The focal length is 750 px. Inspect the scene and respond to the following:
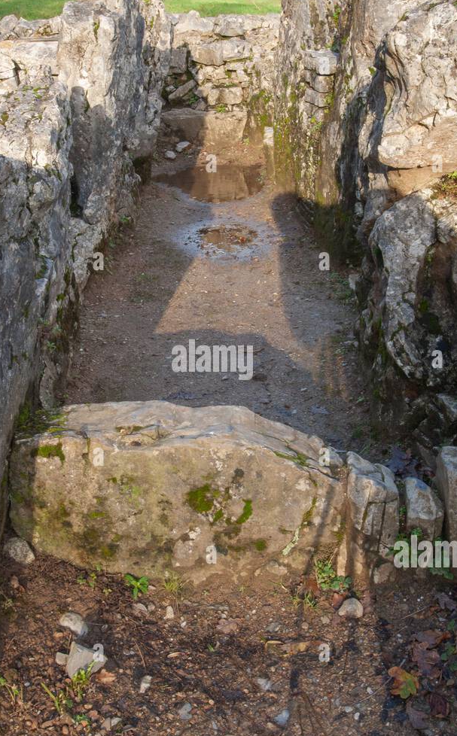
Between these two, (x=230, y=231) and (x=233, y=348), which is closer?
(x=233, y=348)

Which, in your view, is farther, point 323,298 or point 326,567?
point 323,298

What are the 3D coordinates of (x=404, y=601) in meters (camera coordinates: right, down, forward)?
(1.27, 1.69, 5.38)

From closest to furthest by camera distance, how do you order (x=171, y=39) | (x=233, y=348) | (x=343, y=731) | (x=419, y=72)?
(x=343, y=731) → (x=419, y=72) → (x=233, y=348) → (x=171, y=39)

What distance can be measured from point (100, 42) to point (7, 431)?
810 centimetres

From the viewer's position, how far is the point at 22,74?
1059 cm

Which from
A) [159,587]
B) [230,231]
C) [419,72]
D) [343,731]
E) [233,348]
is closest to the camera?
[343,731]

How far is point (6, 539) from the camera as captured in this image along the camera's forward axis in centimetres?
559

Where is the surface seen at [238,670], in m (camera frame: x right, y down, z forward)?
(0.07, 2.03, 4.93)

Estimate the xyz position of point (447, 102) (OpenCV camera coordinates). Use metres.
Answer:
(2.27, -2.74, 7.90)

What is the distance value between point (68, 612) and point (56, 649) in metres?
0.33

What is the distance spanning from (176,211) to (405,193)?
7.41m

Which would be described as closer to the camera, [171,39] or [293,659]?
[293,659]

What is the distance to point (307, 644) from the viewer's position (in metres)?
5.13

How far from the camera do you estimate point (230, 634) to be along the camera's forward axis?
17.1 ft

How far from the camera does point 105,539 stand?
5.52m

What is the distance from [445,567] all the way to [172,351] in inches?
212

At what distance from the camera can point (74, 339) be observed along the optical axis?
975cm

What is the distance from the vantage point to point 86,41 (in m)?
11.5

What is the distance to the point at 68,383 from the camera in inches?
352

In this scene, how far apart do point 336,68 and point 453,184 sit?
621cm

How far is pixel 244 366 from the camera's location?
9.59m

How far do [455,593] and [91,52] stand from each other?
31.7 ft
